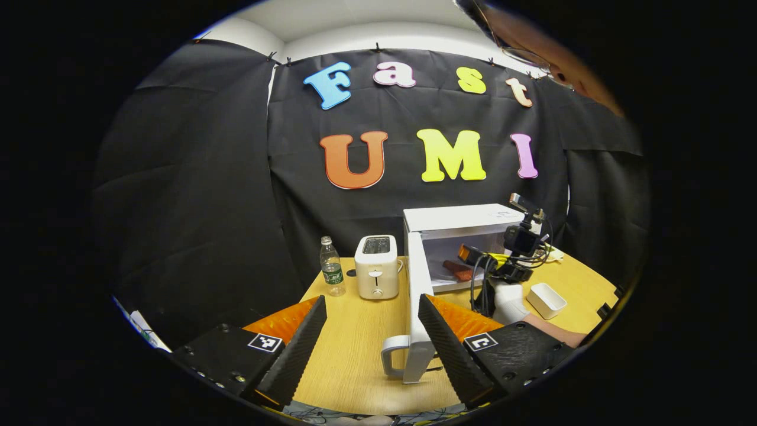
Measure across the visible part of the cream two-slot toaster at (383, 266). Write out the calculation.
Actual span ≈ 11.9 cm
Endpoints: (355, 270), (399, 265)
Apparent span = √((399 − 355)² + (270 − 265)²) = 44 px
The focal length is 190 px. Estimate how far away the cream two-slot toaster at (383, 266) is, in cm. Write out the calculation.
Depth = focal length × actual span / apparent span = 190 × 11.9 / 44 = 51.4 cm
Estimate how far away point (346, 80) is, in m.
0.716
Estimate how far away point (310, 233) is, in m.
0.862
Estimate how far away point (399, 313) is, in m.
0.446
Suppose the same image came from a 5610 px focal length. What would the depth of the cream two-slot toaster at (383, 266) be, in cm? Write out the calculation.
Depth = focal length × actual span / apparent span = 5610 × 11.9 / 44 = 1517.2 cm
